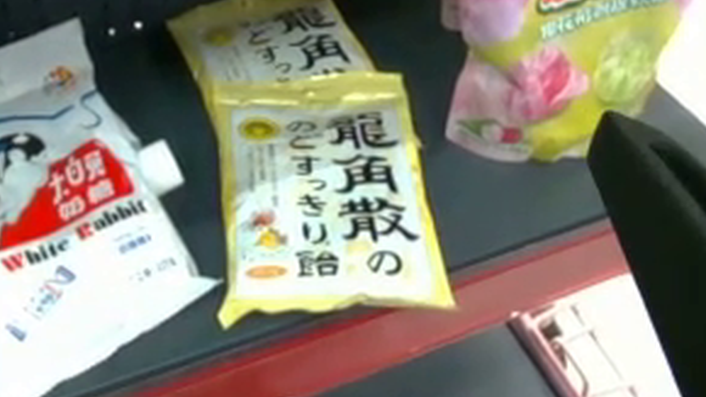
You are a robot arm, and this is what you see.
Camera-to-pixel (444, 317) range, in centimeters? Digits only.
49.5
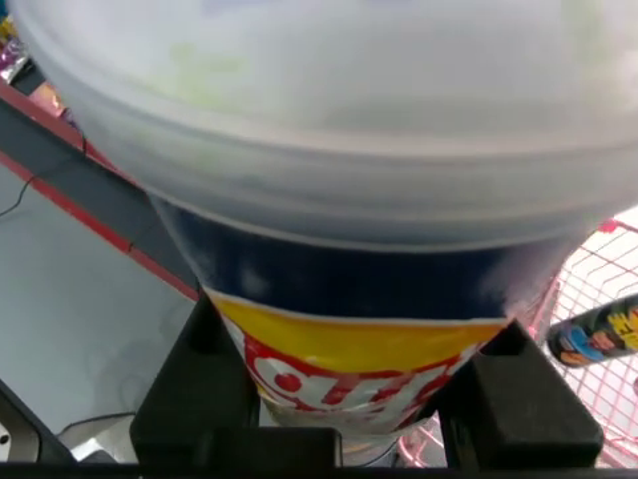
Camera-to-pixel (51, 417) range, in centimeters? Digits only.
111.2
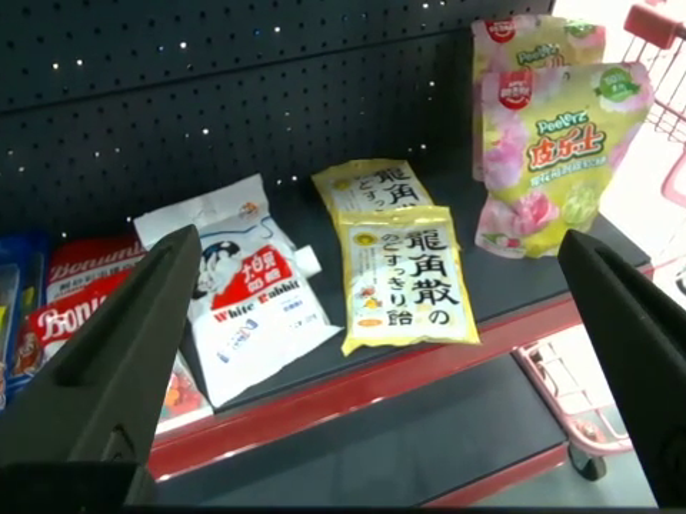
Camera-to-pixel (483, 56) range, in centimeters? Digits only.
54.8
